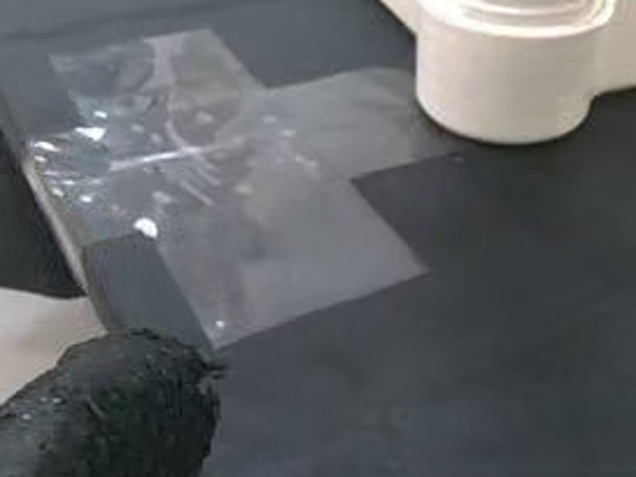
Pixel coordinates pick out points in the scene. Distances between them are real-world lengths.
(1) How long would a straight line from point (x=147, y=292) to point (x=152, y=75) be? A rough figure will do. Reply in plain English.
Solution: roughly 11 centimetres
(2) Less than 46 centimetres from the camera: is that where point (x=392, y=168) is? Return a boolean.
Solution: True
(3) farther from camera: point (x=553, y=91) or point (x=147, y=292)? Reply in plain English.
Solution: Point (x=553, y=91).
(4) How far is it from point (x=553, y=91) over to point (x=578, y=257)? A rough figure will do. Reply in plain English.
Solution: Around 6 centimetres, point to point.
